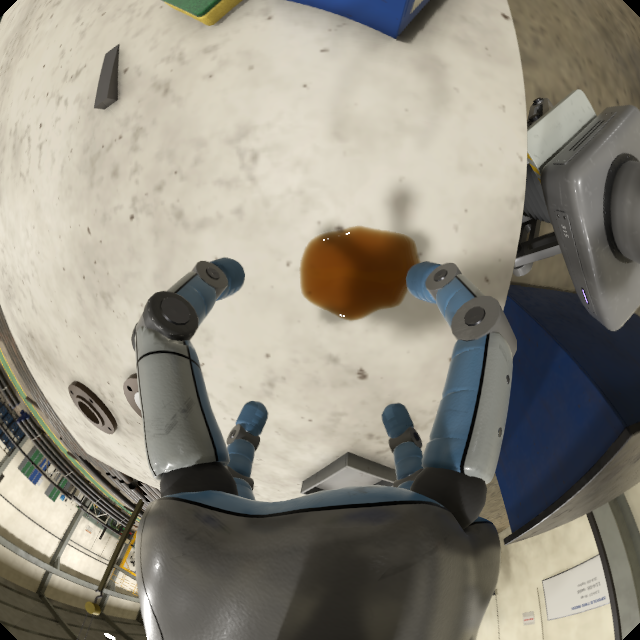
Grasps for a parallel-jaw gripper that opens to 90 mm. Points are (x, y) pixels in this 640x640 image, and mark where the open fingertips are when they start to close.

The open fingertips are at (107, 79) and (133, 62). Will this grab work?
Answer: No

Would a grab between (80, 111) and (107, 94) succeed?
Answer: No

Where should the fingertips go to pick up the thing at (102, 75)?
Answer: [[94, 90], [126, 72]]

